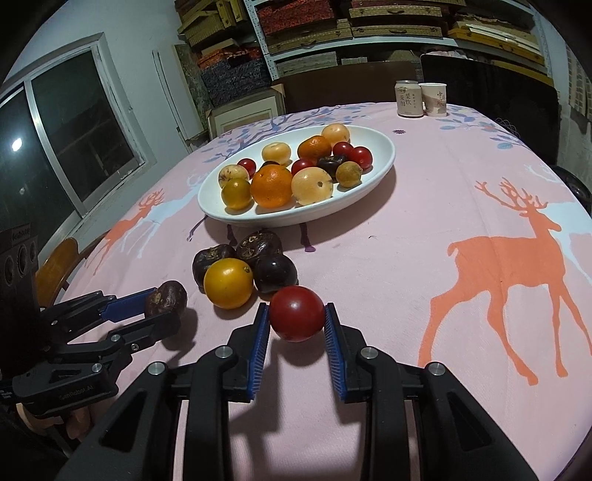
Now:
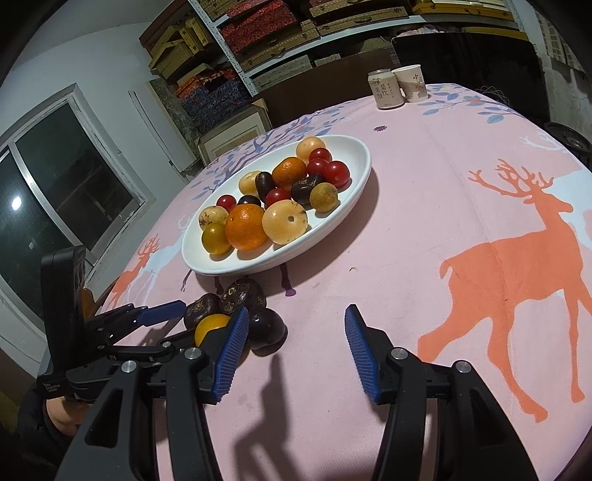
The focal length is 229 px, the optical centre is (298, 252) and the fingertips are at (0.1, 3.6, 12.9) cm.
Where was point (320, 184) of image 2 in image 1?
[348, 162]
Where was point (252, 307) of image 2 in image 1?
[273, 255]
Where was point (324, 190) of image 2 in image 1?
[351, 167]
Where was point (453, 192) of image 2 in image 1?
[461, 194]
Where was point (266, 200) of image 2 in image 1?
[292, 167]
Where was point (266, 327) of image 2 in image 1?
[282, 272]
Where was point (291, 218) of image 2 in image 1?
[320, 183]
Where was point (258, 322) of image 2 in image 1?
[275, 265]
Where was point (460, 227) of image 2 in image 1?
[466, 221]
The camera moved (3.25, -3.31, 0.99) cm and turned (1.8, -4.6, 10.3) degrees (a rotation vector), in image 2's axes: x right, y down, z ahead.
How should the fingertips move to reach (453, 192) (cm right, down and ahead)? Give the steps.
Same point in image 1: (461, 194)
Lens distortion: too large to triangulate
Estimated depth ≈ 17.3 cm
Right of the camera ≈ 14.6 cm
Down from the camera ≈ -5.6 cm
From the fingertips = (right, down, depth) - fingertips = (14.6, -5.6, 17.3) - (0.1, 3.6, 12.9) = (14.5, -9.2, 4.4) cm
Between the fingers? no
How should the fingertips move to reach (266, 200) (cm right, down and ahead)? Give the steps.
Same point in image 1: (292, 167)
Lens distortion: small
Corrected for the turn = (292, 167) rotated by (-1.8, 4.6, -10.3) degrees = (296, 176)
Disparity in x = 296 - 266 = 30 px
Pixels from centre = 296 - 298 = -2 px
Depth = (focal length * move right - pixels from centre * move ahead) / disparity = (229 * 3.25 - (-2) * 0.99) / 30 = (744.25 - (-1.98)) / 30 = 746.23 / 30 = 24.9 cm
Right of the camera = (x - centre x) * depth / focal length = (266 - 298) * 24.9 / 229 = -3.5 cm
Down from the camera = (y - centre y) * depth / focal length = (200 - 252) * 24.9 / 229 = -5.7 cm
From the fingertips = (right, down, depth) - fingertips = (-3.5, -5.7, 24.9) - (0.1, 3.6, 12.9) = (-3.6, -9.3, 12.0) cm
Between the fingers? no
